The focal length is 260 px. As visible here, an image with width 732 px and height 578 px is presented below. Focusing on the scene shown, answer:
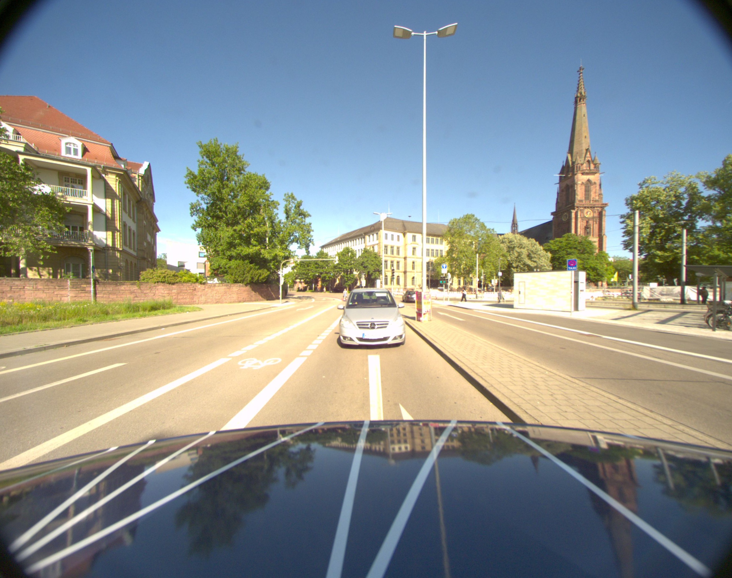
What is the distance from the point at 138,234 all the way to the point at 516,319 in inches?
2016

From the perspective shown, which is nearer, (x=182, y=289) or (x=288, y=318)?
(x=288, y=318)

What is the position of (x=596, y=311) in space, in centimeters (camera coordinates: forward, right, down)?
(1866, 1660, 140)

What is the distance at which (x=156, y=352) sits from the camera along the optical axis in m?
7.44

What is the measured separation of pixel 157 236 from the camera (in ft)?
199

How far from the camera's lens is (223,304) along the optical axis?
27351mm

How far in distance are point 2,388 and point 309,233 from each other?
117 feet

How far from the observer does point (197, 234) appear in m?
34.1

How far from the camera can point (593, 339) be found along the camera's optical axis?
8.86 meters

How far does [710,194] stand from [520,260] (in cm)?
2981

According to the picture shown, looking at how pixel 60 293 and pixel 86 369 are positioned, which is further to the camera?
pixel 60 293

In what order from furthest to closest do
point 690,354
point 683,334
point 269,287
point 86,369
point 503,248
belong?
point 503,248 → point 269,287 → point 683,334 → point 690,354 → point 86,369

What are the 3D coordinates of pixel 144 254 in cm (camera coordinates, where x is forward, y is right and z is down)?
(4004, -3472, -574)

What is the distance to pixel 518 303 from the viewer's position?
19.9 m

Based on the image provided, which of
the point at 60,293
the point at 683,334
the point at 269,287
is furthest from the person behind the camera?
the point at 269,287

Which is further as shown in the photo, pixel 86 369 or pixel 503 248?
pixel 503 248

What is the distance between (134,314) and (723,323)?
27.8m

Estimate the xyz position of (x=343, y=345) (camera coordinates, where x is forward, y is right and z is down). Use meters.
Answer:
(6.46, -0.60, 1.35)

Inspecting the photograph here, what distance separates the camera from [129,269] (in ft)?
111

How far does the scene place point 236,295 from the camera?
98.2ft

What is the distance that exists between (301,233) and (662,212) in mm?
55344

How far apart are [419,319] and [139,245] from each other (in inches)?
1881

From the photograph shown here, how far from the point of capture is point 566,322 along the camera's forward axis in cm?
1264
